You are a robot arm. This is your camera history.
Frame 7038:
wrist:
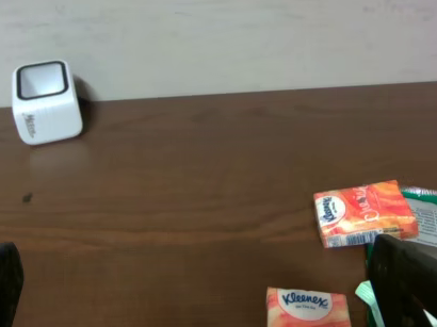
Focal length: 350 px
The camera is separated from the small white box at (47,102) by 47.8 centimetres.
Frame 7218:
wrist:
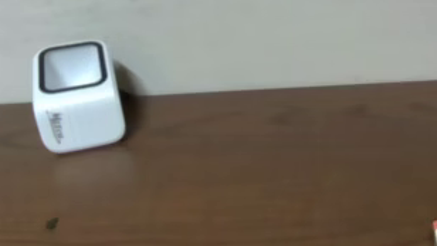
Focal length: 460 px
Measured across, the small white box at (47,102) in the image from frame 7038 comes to 8.7 centimetres.
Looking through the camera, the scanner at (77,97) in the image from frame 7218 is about 48.0 centimetres away.
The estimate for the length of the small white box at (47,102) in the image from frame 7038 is 12.3 centimetres.
